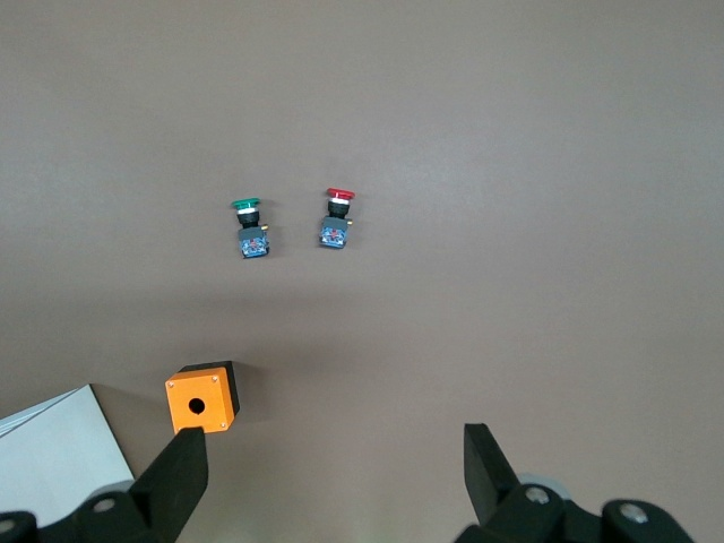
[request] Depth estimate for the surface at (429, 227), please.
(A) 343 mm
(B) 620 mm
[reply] (B) 620 mm
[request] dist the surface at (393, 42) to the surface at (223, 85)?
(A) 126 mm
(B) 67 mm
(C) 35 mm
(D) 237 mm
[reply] (D) 237 mm
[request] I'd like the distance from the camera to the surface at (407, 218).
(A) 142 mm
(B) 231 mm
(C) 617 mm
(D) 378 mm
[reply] (C) 617 mm
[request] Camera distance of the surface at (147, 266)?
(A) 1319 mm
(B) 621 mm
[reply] (B) 621 mm
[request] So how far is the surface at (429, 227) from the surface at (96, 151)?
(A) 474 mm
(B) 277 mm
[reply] (A) 474 mm
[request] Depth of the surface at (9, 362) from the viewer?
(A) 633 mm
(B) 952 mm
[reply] (A) 633 mm
